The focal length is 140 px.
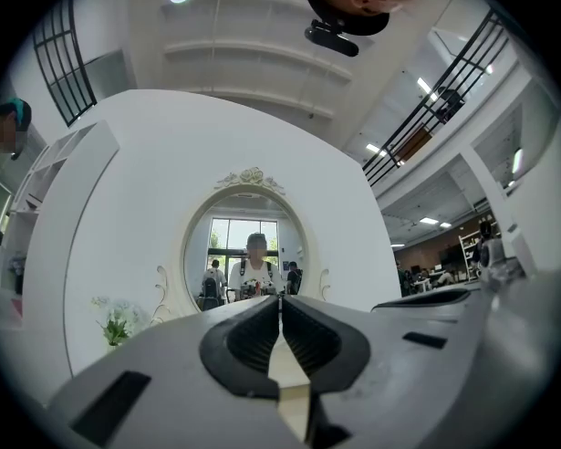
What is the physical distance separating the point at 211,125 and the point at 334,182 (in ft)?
2.94

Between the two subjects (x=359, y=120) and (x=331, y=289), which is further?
(x=359, y=120)

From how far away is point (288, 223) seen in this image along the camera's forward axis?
0.61 m

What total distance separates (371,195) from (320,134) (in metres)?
4.32

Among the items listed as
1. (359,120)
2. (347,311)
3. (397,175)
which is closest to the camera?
(347,311)

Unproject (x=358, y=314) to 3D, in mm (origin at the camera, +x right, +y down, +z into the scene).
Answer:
(45, 51, 64)

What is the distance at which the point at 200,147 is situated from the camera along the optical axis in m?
0.63

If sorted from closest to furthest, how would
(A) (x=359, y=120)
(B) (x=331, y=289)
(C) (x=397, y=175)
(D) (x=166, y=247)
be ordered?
(D) (x=166, y=247), (B) (x=331, y=289), (C) (x=397, y=175), (A) (x=359, y=120)

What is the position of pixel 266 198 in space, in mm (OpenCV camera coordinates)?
(-63, -120, 619)

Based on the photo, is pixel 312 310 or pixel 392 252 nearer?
pixel 312 310

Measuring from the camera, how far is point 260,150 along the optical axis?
738 mm

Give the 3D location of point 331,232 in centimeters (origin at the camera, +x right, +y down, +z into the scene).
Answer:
(24.2, 3.7, 62.7)

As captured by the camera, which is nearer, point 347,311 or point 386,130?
point 347,311

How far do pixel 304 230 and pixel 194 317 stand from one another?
1.659 ft

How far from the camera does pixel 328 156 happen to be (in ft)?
3.08

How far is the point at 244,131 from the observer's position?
78.8cm

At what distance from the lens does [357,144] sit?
3967mm

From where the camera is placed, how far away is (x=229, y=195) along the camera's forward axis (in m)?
0.57

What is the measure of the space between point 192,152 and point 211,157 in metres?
0.12

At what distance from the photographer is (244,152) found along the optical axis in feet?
2.28

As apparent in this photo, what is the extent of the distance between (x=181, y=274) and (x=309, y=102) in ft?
16.00

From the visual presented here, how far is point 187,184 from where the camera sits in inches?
20.61

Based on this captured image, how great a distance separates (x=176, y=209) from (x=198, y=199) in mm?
103
